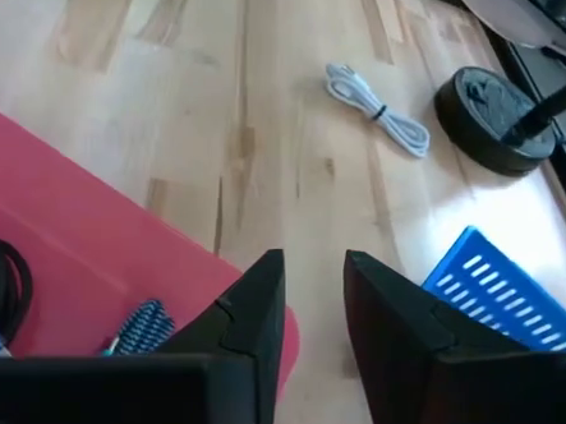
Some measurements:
Determine the lateral and vertical displacement of the end effector required to align it with the lamp in the gripper's own frame. Measure in inches. Return JSON. Positive means right and up.

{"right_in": 6, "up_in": 3}

In this picture, the blue basket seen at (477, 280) is left of the gripper or right? Return JSON.

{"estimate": "right"}

Along the gripper's pointing direction, would the blue basket lie beyond a 6.9 inches advance? Return JSON.

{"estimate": false}

Give the up/down error between the gripper's forward axis and the blue basket, measured in the wrist camera view. Measure in inches. Return JSON. Positive means up.

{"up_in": -3}

Distance from the jaw tips to the lamp along the approach axis? Measure in inches. Return JSON.

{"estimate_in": 7}

